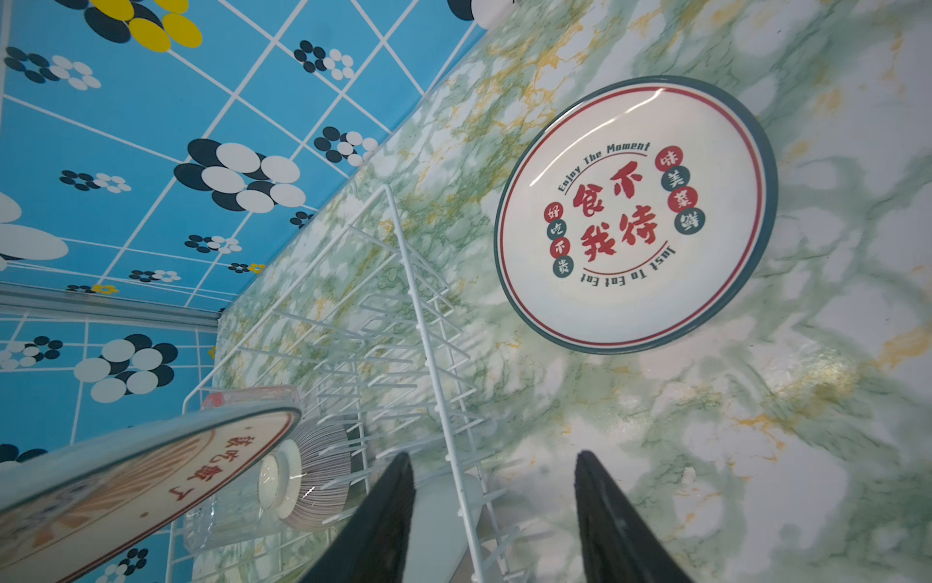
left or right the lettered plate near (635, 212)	Right.
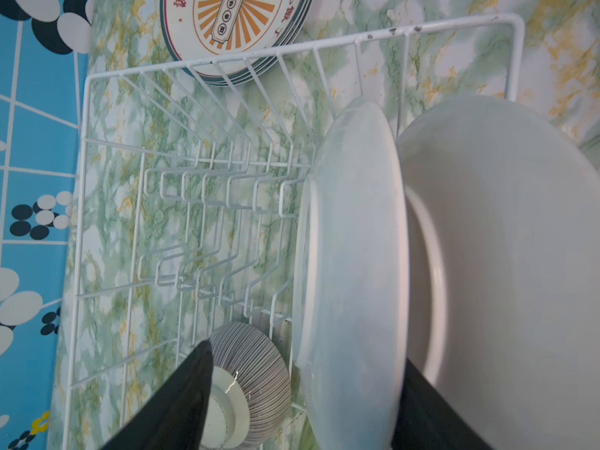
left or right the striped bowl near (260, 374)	Left.
